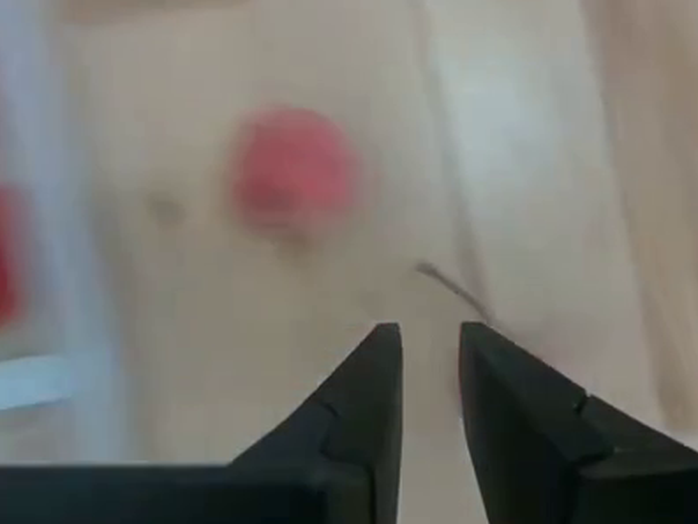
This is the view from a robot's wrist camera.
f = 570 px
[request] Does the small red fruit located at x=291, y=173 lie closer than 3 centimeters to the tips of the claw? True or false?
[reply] False
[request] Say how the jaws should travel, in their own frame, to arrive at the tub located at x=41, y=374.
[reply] Left: 9.5 centimeters, down: 2.5 centimeters and forward: 2.7 centimeters
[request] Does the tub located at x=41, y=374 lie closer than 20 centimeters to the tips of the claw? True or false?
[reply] True
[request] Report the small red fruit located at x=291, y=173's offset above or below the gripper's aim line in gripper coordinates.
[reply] Up: 2.5 centimeters
